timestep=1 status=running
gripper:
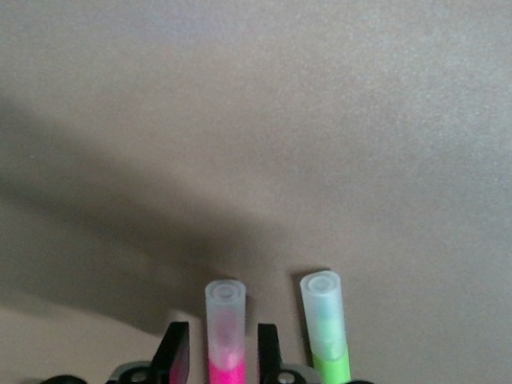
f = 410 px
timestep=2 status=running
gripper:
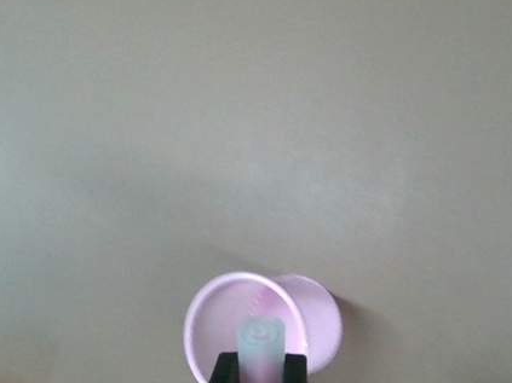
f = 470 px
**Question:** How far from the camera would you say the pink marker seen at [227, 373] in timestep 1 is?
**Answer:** roughly 16.0 centimetres

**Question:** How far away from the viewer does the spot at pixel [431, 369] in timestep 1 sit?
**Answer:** roughly 18.5 centimetres

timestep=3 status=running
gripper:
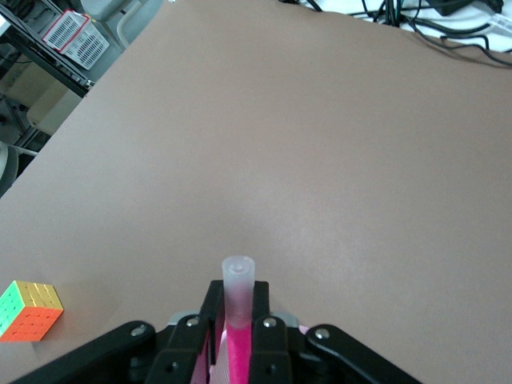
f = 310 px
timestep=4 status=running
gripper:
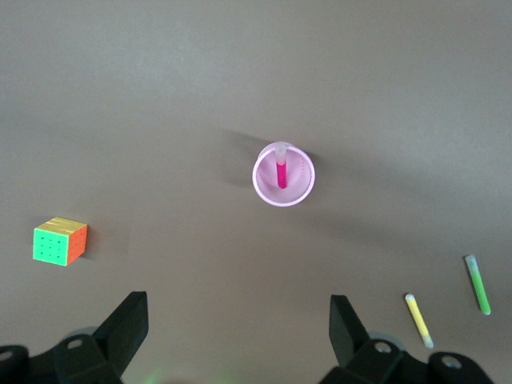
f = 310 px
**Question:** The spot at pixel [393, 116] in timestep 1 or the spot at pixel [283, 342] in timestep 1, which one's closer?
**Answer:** the spot at pixel [393, 116] in timestep 1

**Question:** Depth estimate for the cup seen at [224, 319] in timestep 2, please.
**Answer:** roughly 35.2 centimetres

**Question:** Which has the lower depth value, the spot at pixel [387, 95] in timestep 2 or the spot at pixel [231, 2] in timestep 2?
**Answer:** the spot at pixel [387, 95] in timestep 2

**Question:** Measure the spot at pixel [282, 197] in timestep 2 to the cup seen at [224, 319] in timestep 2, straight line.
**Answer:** roughly 11.7 centimetres

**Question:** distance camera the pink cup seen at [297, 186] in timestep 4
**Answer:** roughly 51.0 centimetres

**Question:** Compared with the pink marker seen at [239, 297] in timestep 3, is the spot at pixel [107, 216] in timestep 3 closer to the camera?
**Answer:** no

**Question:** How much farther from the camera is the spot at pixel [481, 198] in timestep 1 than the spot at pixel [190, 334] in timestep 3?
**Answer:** 3.9 centimetres

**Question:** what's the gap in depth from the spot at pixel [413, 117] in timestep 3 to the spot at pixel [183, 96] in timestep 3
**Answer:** roughly 19.1 centimetres

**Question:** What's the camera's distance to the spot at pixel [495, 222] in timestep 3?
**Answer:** roughly 27.9 centimetres

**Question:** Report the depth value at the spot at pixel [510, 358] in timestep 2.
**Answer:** roughly 31.5 centimetres

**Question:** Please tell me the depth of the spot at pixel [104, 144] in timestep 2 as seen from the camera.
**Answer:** roughly 49.9 centimetres

